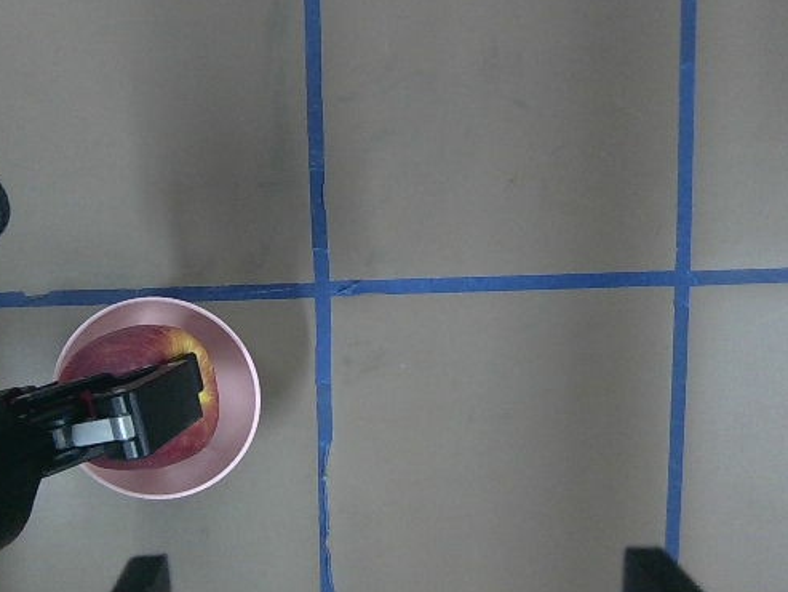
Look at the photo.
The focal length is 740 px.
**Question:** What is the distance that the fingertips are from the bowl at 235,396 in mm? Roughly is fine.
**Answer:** 299 millimeters.

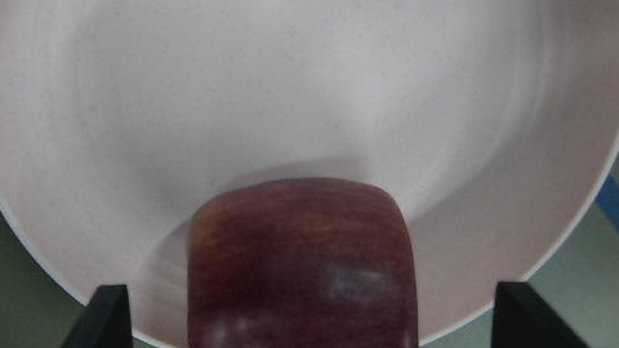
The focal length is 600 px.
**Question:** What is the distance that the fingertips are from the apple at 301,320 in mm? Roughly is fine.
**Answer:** 9 millimeters.

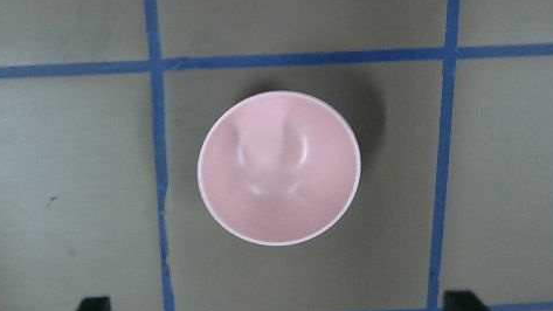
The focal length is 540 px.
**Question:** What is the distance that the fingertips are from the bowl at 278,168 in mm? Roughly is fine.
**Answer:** 294 millimeters.

